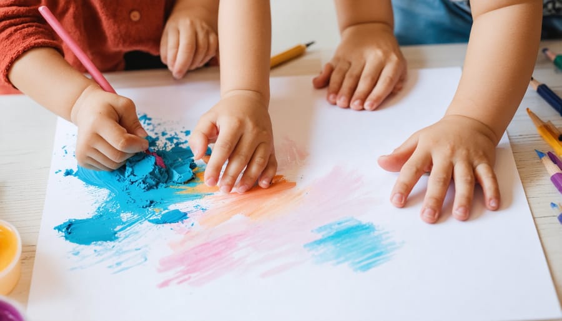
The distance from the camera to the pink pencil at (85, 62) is 0.628 metres.
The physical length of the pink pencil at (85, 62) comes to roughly 0.160 metres.
